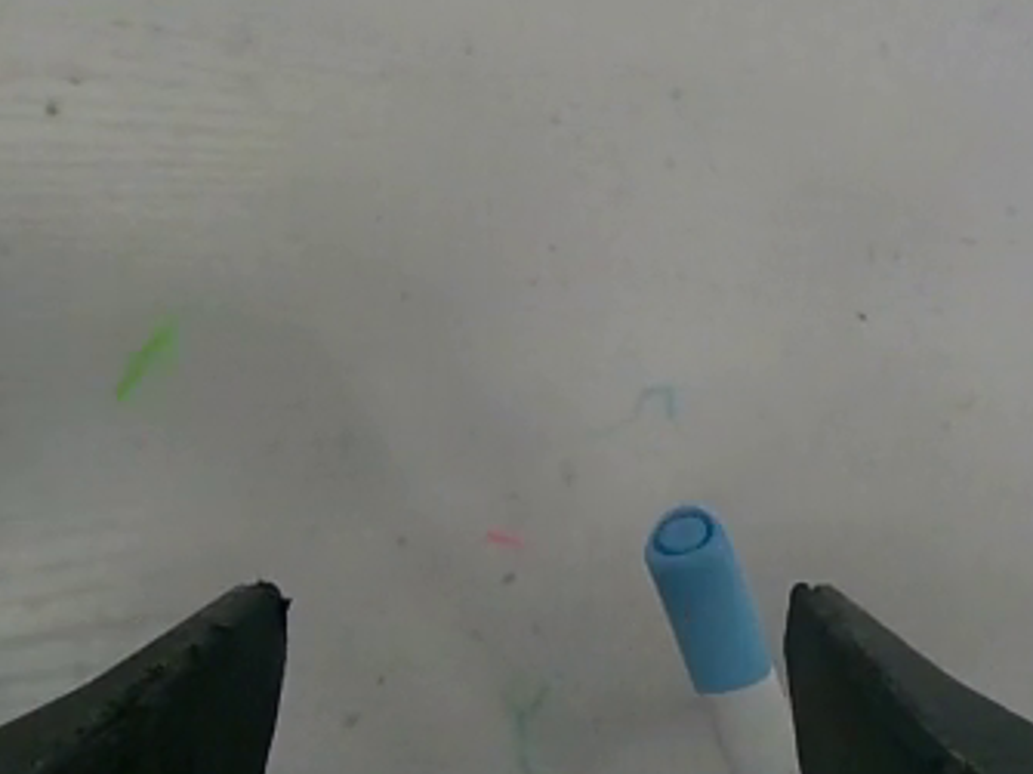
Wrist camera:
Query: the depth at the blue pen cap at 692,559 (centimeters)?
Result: 17.3 cm
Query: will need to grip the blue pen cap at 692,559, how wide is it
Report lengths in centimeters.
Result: 1.2 cm
